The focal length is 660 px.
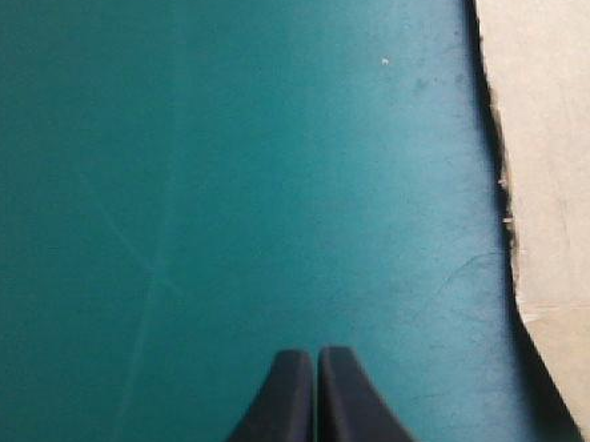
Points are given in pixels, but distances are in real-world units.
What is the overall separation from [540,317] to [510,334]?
0.01 metres

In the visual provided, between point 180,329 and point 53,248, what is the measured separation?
0.08 metres

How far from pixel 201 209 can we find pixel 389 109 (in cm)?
10.4

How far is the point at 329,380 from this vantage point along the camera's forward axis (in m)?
0.10

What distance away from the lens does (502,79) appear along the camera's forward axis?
31.8 centimetres

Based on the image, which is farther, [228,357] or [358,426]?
[228,357]

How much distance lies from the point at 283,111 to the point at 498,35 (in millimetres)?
113

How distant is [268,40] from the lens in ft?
1.14

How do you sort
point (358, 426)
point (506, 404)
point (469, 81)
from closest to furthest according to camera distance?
point (358, 426) → point (506, 404) → point (469, 81)

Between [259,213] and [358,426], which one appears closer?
[358,426]

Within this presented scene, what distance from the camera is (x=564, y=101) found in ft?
1.01

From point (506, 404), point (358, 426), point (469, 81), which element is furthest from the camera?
point (469, 81)

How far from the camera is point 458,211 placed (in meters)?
0.30

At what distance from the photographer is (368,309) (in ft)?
0.95

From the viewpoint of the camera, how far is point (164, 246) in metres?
0.32

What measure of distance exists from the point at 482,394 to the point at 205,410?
0.12 meters

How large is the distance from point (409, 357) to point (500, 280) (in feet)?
0.17

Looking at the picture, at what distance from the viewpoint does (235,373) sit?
29.0 cm

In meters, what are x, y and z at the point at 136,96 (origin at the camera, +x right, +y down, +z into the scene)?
(-0.083, -0.066, 0.349)

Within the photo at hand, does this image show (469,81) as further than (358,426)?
Yes

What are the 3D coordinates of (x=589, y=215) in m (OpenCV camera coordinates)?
(0.129, -0.003, 0.289)

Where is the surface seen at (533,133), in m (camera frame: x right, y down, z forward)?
(0.111, -0.041, 0.306)

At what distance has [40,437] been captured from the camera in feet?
0.97
